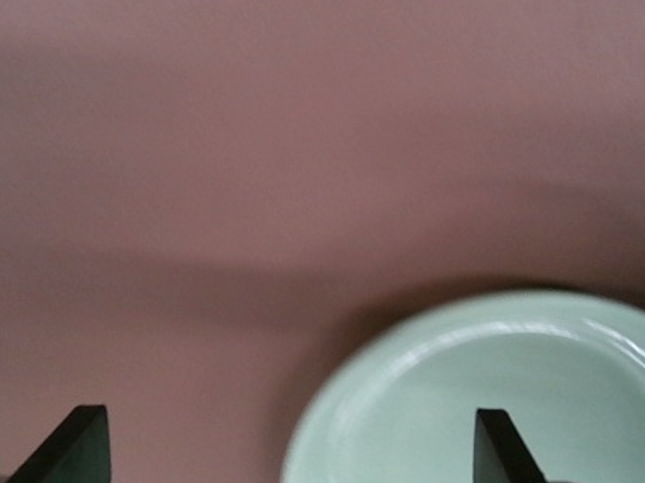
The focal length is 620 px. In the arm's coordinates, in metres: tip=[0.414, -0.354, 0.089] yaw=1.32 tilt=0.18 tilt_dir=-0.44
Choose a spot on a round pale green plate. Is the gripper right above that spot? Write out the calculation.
Round pale green plate: at (624, 410)
Where the gripper would land: (313, 293)
Offset right in the picture ≈ 0.133 m
Offset up in the picture ≈ -0.054 m
Picture right, in the arm's axes = (cos(yaw), sin(yaw)) = (cos(1.32), sin(1.32)) = (0.248, 0.969)
Picture up, in the arm's axes = (-sin(yaw), cos(yaw)) = (-0.969, 0.248)
Move = offset right * picture right + offset up * picture up = 0.133 * (0.248, 0.969) + (-0.054) * (-0.969, 0.248) = (0.085, 0.115) m
Target = tip + move = (0.414, -0.354) + (0.085, 0.115) = (0.499, -0.239) m
Length of the move = sqrt(0.085^2 + 0.115^2) = 0.143 m
Lined up (within 0.02 m)? 0.143 >= 0.02, so no
